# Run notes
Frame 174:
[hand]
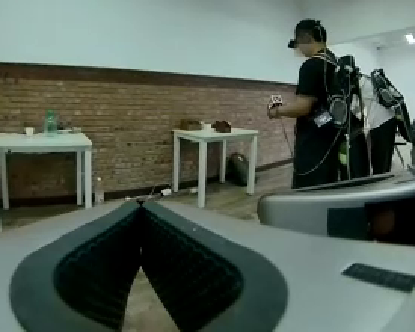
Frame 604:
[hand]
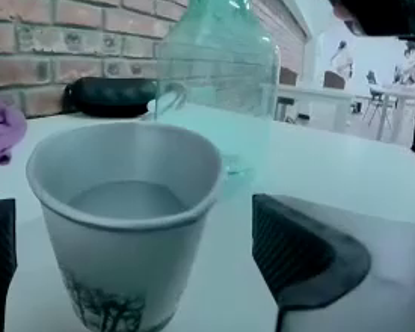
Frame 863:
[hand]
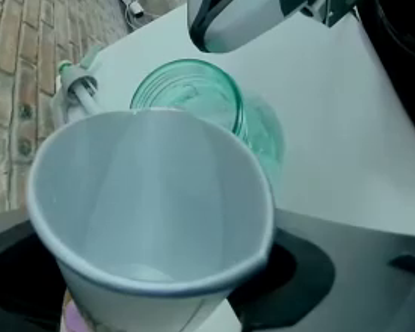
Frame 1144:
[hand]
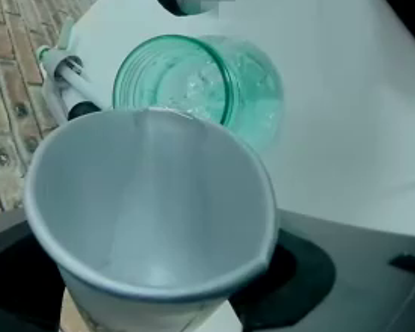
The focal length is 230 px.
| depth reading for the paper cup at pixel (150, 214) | 0.10 m |
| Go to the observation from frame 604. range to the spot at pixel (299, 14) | 2.03 m |
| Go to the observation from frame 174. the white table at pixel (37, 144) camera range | 1.36 m |
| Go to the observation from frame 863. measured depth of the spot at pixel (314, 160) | 0.32 m |
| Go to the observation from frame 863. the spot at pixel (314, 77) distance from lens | 0.33 m |
